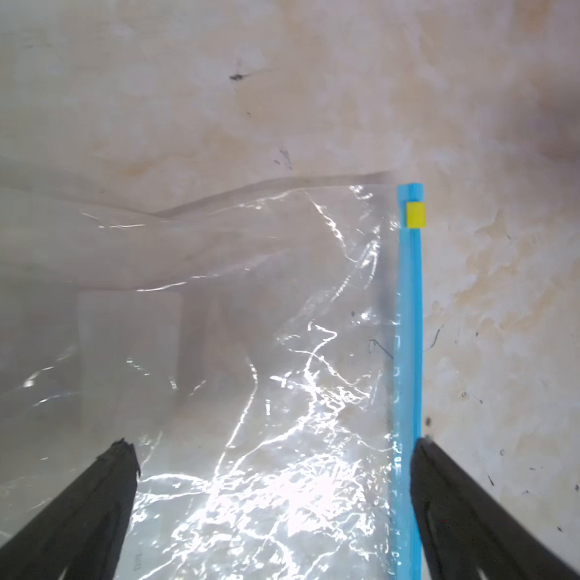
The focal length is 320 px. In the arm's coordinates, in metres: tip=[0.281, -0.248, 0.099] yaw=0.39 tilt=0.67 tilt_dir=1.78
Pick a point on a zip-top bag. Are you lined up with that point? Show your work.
Zip-top bag: at (243, 351)
Going straight down, the gripper lands at: (244, 406)
Gap right in the image ≈ -0.001 m
Gap up in the image ≈ 0.029 m
Image right, in the arm's axes = (cos(yaw), sin(yaw)) = (cos(0.39), sin(0.39)) = (0.925, 0.380)
Image up, in the arm's axes = (-sin(yaw), cos(yaw)) = (-0.380, 0.925)
Move = gap right × image right + gap up × image up = -0.001 × (0.925, 0.380) + 0.029 × (-0.380, 0.925) = (-0.012, 0.026) m
Target = tip + move = (0.281, -0.248) + (-0.012, 0.026) = (0.269, -0.222) m
Length of the move = √((-0.012)² + 0.026²) = 0.029 m
Lined up (within 0.02 m)? 0.029 ≥ 0.02, so no
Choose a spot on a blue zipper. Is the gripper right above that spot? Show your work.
Blue zipper: at (409, 327)
Going straight down, the gripper lands at: (244, 406)
Gap right in the image ≈ 0.101 m
Gap up in the image ≈ 0.041 m
Image right, in the arm's axes = (cos(yaw), sin(yaw)) = (cos(0.39), sin(0.39)) = (0.925, 0.380)
Image up, in the arm's axes = (-sin(yaw), cos(yaw)) = (-0.380, 0.925)
Move = gap right × image right + gap up × image up = 0.101 × (0.925, 0.380) + 0.041 × (-0.380, 0.925) = (0.078, 0.076) m
Target = tip + move = (0.281, -0.248) + (0.078, 0.076) = (0.359, -0.172) m
Length of the move = √(0.078² + 0.076²) = 0.109 m
Lined up (within 0.02 m)? 0.109 ≥ 0.02, so no
